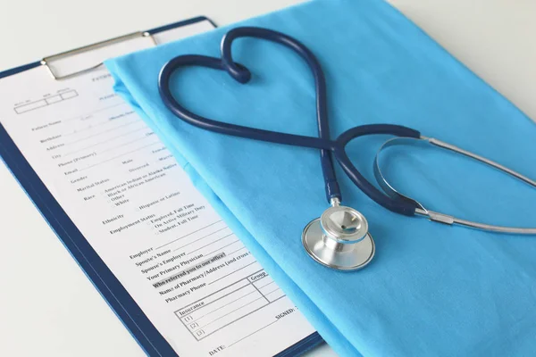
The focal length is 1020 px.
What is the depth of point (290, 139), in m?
0.78
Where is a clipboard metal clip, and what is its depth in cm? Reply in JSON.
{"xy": [87, 49], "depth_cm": 90.1}
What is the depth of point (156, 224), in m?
0.76
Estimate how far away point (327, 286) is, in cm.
69.9
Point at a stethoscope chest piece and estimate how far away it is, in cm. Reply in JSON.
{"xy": [339, 239], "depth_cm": 70.0}
